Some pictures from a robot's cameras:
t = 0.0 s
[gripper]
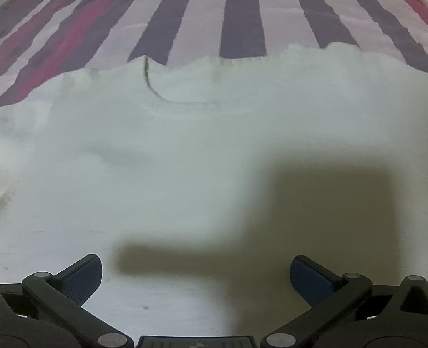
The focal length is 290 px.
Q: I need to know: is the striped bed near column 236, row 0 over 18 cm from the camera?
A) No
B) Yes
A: B)
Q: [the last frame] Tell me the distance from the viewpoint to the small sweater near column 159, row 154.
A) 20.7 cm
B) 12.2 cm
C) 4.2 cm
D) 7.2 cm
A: A)
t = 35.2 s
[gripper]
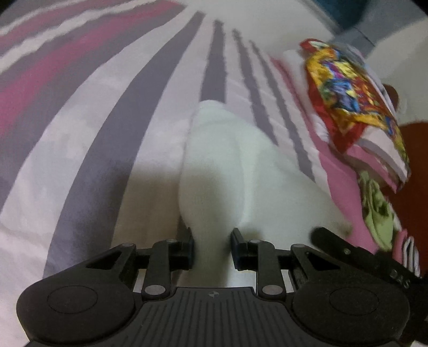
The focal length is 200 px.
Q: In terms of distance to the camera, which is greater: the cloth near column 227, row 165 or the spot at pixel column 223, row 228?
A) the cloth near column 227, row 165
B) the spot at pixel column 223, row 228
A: A)
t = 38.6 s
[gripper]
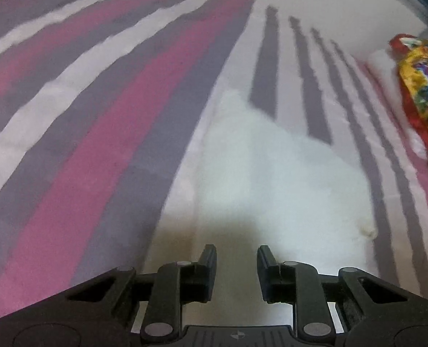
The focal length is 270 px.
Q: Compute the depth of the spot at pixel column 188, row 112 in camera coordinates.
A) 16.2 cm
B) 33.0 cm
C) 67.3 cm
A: B)
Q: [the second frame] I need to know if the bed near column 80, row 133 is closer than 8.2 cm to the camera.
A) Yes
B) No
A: B)
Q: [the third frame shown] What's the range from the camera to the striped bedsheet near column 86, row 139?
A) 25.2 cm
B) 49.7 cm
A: A)
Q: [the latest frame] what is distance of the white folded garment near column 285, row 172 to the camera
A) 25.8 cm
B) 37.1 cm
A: A)
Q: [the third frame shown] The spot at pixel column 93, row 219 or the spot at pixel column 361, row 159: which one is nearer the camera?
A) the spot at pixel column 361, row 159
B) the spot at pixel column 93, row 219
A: B)
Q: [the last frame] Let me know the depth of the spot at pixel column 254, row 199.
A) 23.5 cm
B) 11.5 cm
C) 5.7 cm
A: A)
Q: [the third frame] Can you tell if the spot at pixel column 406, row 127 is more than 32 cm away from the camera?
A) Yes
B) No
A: A)
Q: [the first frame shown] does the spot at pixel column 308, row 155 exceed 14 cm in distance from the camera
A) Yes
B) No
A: A)
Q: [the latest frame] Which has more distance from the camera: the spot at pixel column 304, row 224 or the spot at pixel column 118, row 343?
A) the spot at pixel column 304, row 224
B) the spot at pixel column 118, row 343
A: A)
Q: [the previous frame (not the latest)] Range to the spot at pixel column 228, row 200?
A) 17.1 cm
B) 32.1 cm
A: A)
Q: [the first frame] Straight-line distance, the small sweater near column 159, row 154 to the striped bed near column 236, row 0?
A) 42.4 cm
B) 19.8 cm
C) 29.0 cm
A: C)
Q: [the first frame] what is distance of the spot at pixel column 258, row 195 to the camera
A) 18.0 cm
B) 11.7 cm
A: A)
